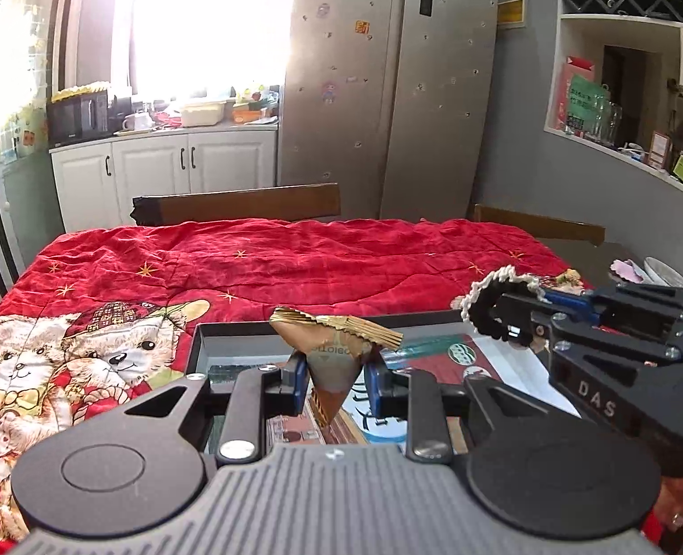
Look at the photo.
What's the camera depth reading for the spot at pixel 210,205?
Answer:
0.66 m
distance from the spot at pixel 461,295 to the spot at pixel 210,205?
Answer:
0.54 m
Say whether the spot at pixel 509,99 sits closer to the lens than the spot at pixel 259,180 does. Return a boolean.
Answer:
true
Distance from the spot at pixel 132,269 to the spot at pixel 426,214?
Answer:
1.34 m
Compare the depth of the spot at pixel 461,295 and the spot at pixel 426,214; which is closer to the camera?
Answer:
the spot at pixel 461,295
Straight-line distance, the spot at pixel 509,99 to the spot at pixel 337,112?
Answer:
0.79 m
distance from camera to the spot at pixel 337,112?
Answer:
1.20 m
